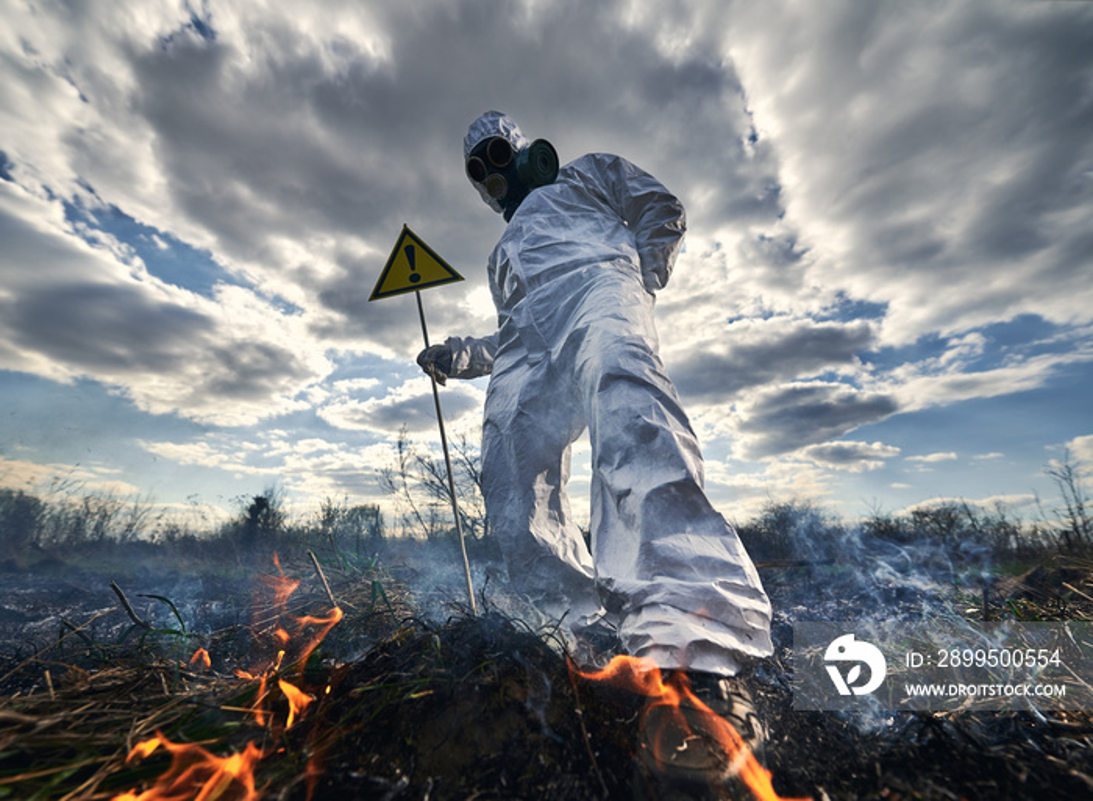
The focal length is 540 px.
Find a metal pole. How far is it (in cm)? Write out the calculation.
Position in the image: (448, 462)
Endpoints: (417, 294), (473, 612)
Apparent size = sqrt((473 - 417)^2 + (612 - 294)^2) = 323 px
True size: about 90.0 cm
Distance = focal length * true size / apparent size = 540 * 90.0 / 323 = 150.5 cm
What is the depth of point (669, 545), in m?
0.89
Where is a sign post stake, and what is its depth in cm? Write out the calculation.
Position in the image: (416, 278)
Endpoints: (403, 225), (475, 612)
Apparent size = sqrt((475 - 403)^2 + (612 - 225)^2) = 394 px
True size: about 124.7 cm
Distance = focal length * true size / apparent size = 540 * 124.7 / 394 = 170.9 cm
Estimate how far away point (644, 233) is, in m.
1.46
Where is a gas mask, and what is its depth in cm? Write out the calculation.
Position in the image: (511, 170)
Endpoints: (470, 180), (556, 161)
Apparent size = sqrt((556 - 470)^2 + (180 - 161)^2) = 88 px
True size: about 27.0 cm
Distance = focal length * true size / apparent size = 540 * 27.0 / 88 = 165.7 cm
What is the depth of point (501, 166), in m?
1.65
